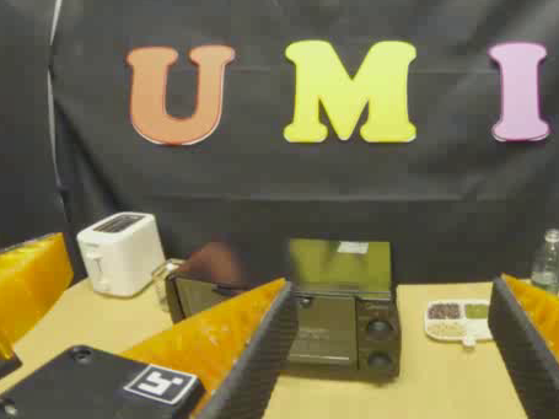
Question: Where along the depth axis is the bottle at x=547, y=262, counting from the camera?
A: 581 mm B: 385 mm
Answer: A: 581 mm

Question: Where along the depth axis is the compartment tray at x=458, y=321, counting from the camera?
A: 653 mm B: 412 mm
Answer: A: 653 mm

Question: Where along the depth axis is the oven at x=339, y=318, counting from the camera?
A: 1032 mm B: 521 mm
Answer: B: 521 mm

